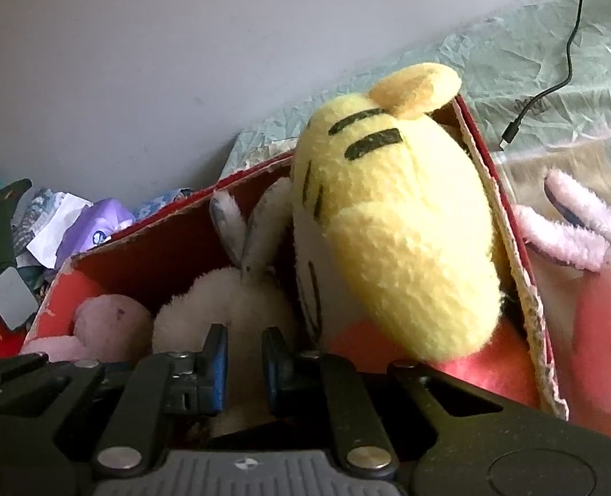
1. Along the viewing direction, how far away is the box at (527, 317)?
88 mm
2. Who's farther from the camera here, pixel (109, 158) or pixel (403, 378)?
pixel (109, 158)
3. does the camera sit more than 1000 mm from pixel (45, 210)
no
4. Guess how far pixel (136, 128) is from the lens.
581 mm
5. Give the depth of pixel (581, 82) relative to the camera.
303 mm
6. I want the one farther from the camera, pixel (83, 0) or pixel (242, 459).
pixel (83, 0)
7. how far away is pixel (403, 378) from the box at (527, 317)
33 mm
